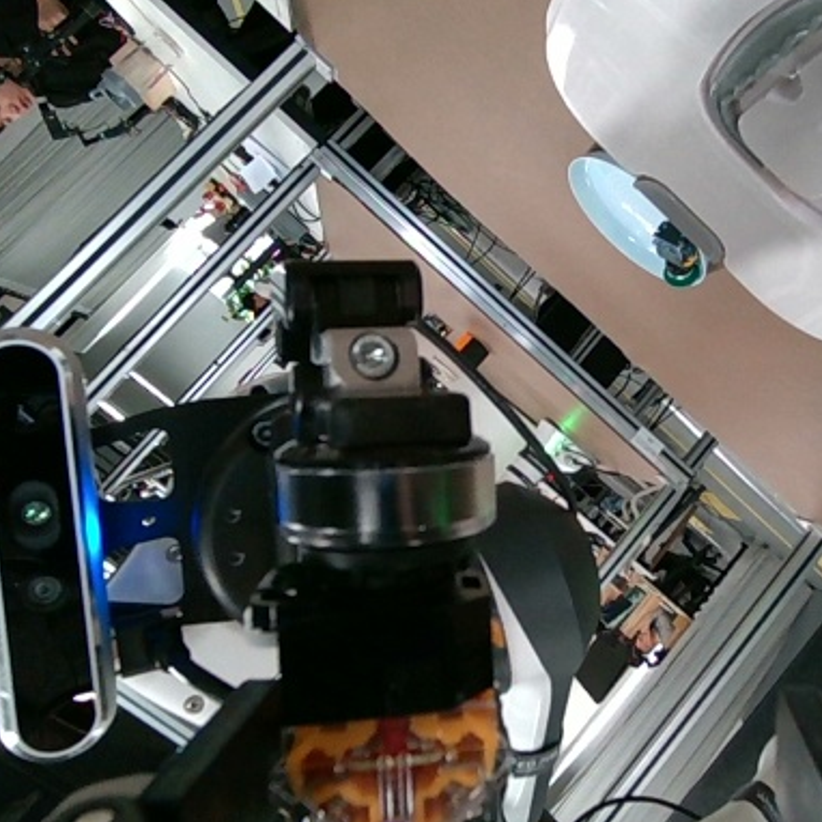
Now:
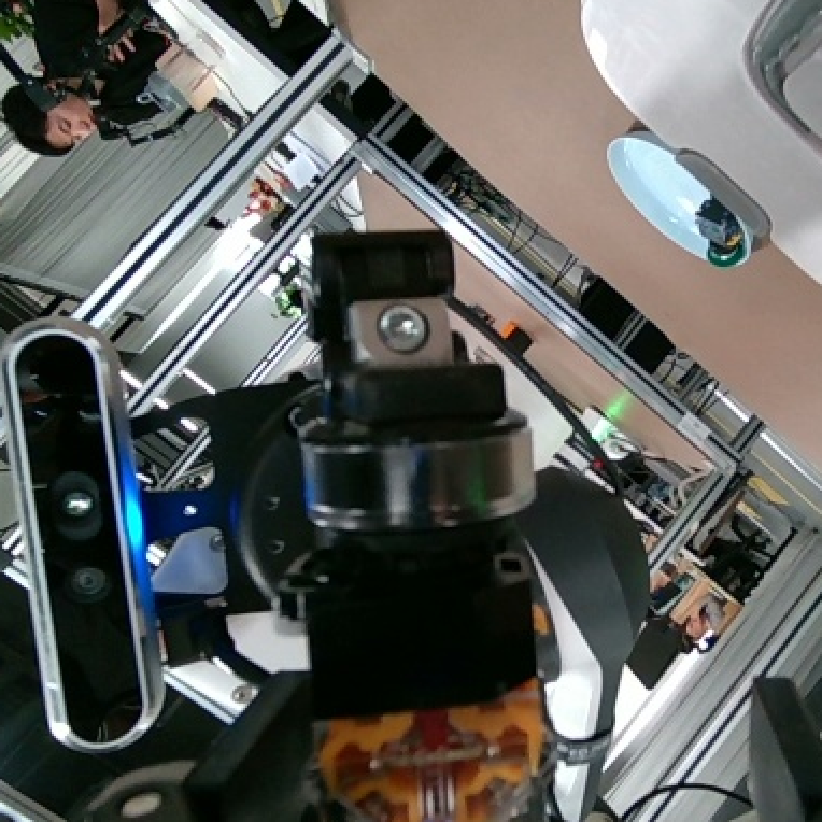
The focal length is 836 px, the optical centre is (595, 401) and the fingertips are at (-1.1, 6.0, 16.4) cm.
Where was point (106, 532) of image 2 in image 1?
[64, 542]
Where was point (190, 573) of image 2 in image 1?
[146, 583]
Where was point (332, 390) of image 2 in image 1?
[302, 412]
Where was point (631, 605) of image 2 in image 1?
[582, 620]
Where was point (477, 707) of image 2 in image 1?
[436, 715]
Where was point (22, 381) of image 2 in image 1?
out of view
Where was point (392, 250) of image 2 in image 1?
[364, 279]
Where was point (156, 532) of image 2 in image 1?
[112, 542]
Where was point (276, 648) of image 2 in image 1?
[235, 658]
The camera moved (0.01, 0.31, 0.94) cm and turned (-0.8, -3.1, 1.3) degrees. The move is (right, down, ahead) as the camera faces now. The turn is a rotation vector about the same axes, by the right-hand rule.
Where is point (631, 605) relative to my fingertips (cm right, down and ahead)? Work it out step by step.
Same point in image 1: (582, 620)
Lens distortion: small
Without the rotation = (582, 620) rotated by (0.8, 3.1, -1.3) degrees = (632, 607)
Disparity in y = 607 - 605 = 2 px, too small to triangulate
Depth by eye ~ 33.6 cm
Right of the camera = (x - centre x) * depth / focal length = (631 - 595) * 33.6 / 836 = 1.4 cm
Down from the camera = (y - centre y) * depth / focal length = (605 - 401) * 33.6 / 836 = 8.2 cm
From the fingertips = (right, down, depth) - fingertips = (1.4, 8.2, 33.6) - (-1.1, 6.0, 16.4) = (2.5, 2.2, 17.2) cm
Would closing now pinch that exact spot? no
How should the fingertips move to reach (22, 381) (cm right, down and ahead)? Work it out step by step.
Same point in image 1: out of view, so can't triangulate
Depth by eye ~ 21.6 cm
Right of the camera ~ -15.0 cm
Down from the camera ~ -0.5 cm
From the fingertips = (right, down, depth) - fingertips = (-15.0, -0.5, 21.6) - (-1.1, 6.0, 16.4) = (-13.9, -6.5, 5.2) cm
Would closing now pinch that exact spot? no
